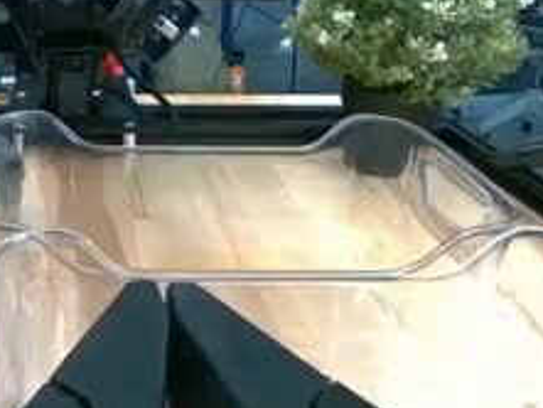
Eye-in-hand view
| larger camera distance the surface at x=374, y=382 or the surface at x=224, y=286 | The surface at x=224, y=286 |
| the surface at x=60, y=190 depth (from camera) | 65.0 centimetres |
| the surface at x=28, y=72 distance from lens | 73.4 centimetres |
